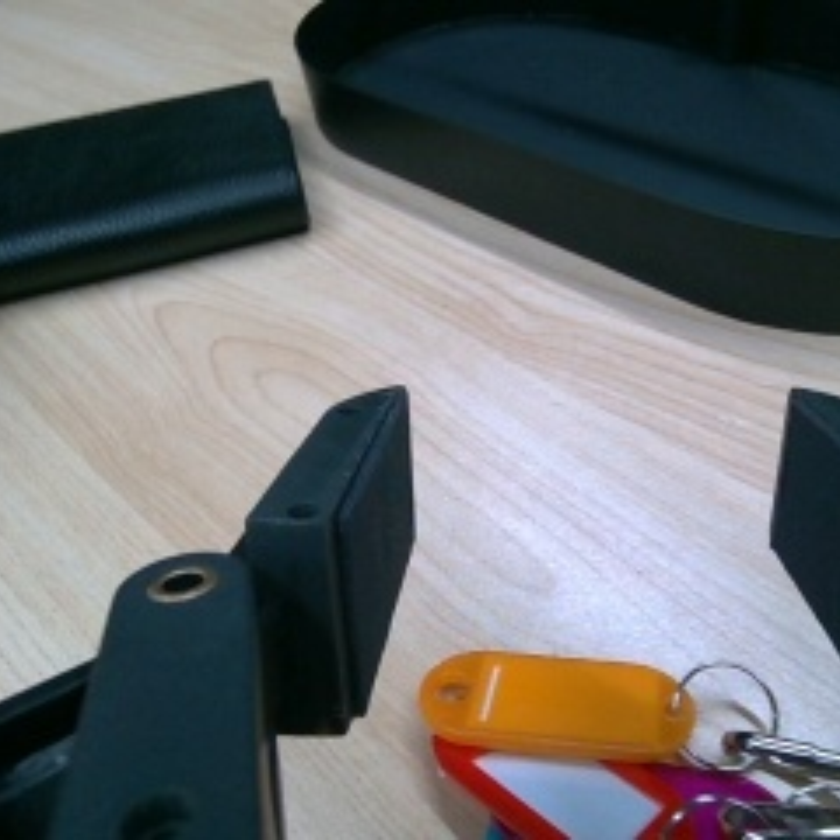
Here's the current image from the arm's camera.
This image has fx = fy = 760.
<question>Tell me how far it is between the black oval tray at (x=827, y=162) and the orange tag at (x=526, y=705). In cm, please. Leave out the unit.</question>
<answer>21.2</answer>
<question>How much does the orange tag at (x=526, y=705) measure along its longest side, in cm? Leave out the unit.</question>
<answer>4.7</answer>
